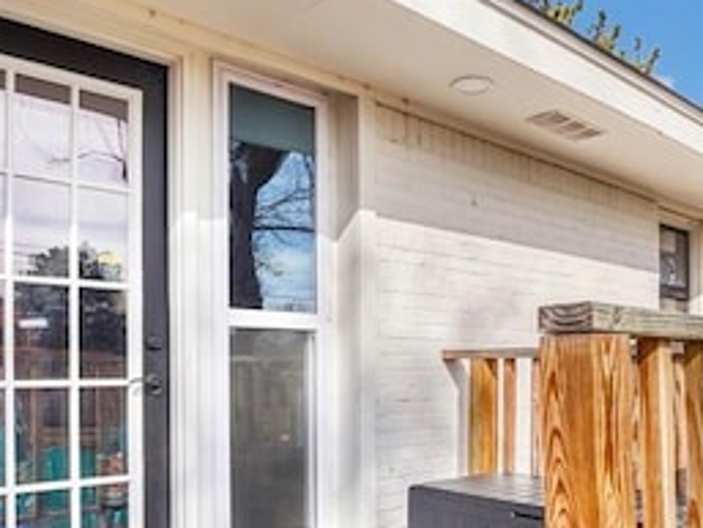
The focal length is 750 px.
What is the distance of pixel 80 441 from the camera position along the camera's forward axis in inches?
110

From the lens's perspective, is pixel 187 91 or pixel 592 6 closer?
pixel 187 91

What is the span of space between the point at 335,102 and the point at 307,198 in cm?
46

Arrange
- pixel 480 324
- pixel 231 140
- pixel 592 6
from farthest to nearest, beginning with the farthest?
pixel 592 6 → pixel 480 324 → pixel 231 140

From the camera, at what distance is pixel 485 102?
3590mm

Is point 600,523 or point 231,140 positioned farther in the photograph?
point 231,140

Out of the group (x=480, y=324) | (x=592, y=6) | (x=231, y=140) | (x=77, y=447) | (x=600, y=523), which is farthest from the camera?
(x=592, y=6)

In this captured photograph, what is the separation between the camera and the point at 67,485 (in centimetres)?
273

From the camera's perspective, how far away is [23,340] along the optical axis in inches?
108

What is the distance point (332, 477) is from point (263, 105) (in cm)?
163

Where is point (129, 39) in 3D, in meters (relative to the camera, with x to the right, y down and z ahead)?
(-0.77, -0.78, 3.05)

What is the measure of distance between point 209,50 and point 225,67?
96 millimetres

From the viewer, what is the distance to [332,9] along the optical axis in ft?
9.29

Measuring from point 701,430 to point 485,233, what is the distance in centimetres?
275

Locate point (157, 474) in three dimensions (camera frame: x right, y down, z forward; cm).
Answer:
(-72, 81, 292)

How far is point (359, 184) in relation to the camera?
3478 millimetres

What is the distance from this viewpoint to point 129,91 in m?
3.09

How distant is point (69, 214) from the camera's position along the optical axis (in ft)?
9.51

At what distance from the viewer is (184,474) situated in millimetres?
2926

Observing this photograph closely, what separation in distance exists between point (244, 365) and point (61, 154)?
1.00m

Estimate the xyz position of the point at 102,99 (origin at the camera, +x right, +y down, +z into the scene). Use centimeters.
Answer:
(-87, -57, 305)

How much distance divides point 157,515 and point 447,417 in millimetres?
1447
